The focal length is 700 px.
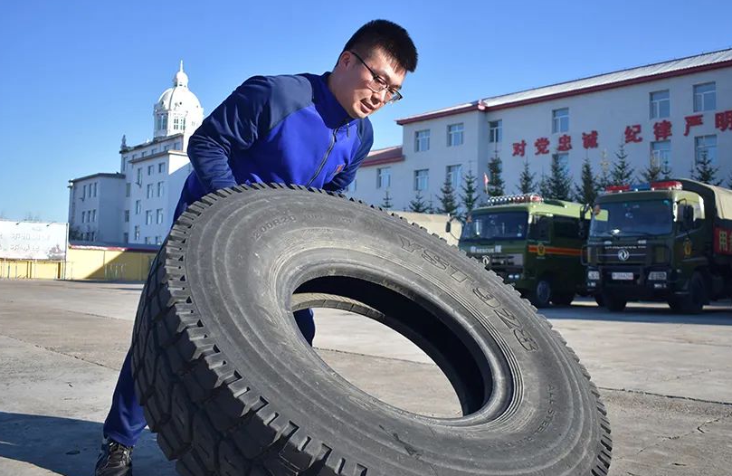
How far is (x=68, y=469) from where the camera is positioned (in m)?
2.41

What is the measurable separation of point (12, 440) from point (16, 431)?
15 centimetres

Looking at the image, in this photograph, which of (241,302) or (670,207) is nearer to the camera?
(241,302)

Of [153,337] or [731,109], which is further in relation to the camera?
[731,109]

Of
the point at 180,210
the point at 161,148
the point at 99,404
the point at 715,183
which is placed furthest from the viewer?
the point at 161,148

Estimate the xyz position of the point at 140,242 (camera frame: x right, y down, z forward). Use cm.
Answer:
(-2035, 35, 6400)

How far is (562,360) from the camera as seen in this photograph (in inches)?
85.1

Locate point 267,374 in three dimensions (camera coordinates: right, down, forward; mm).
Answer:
(-197, 273, 1409)

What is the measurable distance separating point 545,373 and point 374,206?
83 cm

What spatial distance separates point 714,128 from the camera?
27285 millimetres

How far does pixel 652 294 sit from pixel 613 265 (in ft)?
2.91

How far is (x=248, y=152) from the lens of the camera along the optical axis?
8.19ft

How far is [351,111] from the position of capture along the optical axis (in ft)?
8.39

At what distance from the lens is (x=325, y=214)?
223 cm

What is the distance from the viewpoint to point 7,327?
7666 millimetres

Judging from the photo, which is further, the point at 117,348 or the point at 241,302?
the point at 117,348

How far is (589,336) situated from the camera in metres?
7.87

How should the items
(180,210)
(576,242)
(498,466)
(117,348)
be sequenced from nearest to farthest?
(498,466) < (180,210) < (117,348) < (576,242)

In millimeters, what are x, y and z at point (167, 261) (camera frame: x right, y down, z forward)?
(-468, 56, 1672)

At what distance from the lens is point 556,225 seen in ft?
50.5

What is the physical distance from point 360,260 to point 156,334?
2.79 feet

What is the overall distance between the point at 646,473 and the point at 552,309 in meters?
12.7

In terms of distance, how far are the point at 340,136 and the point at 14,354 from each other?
12.8 feet
